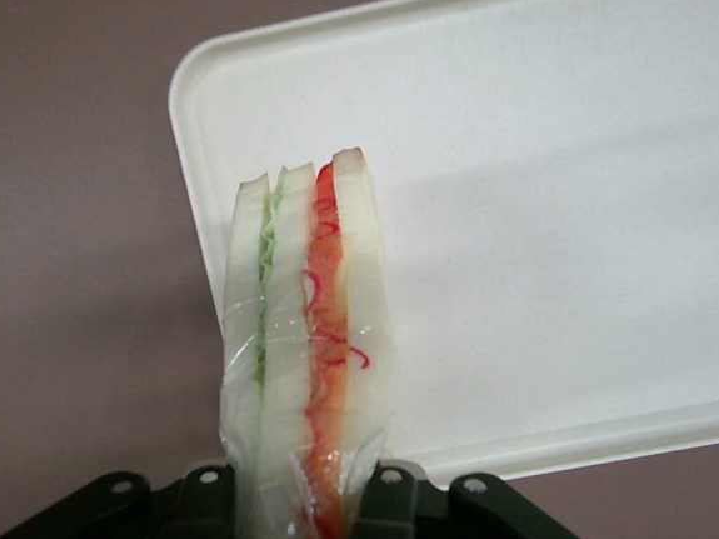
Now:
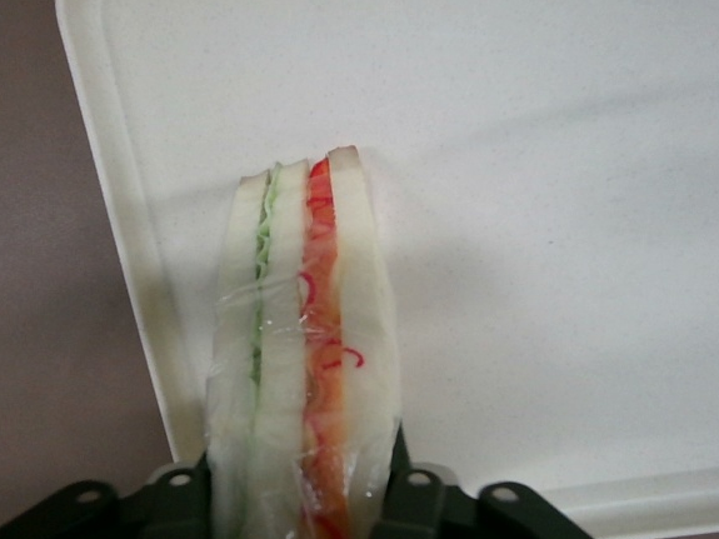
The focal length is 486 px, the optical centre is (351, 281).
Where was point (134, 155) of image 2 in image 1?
[218, 202]
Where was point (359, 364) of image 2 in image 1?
moved
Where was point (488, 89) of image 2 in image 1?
[465, 158]
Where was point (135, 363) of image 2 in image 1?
[214, 351]
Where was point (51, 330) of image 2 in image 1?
[151, 328]
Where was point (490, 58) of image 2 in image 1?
[466, 138]
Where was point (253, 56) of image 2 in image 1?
[304, 135]
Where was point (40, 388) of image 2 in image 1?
[141, 371]
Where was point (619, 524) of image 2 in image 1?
[562, 459]
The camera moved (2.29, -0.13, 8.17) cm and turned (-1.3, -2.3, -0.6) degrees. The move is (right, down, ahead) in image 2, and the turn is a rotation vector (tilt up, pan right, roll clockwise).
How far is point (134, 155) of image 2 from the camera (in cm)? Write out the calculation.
In image 1: (218, 202)
Lens distortion: small
With the camera's turn undone = (218, 202) rotated by (1.3, 2.3, 0.6) degrees = (239, 190)
Shift in x = 239 - 134 = 105 px
Pixels from centre = 239 - 351 = -112 px
Depth = (focal length · move right - pixels from centre · move ahead) / shift = (486 · 2.29 - (-112) · 8.17) / 105 = (1112.94 - (-915.04)) / 105 = 2027.98 / 105 = 19.3 cm
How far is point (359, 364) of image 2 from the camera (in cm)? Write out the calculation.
In image 1: it moved, so can't triangulate
Estimated depth ≈ 12.5 cm
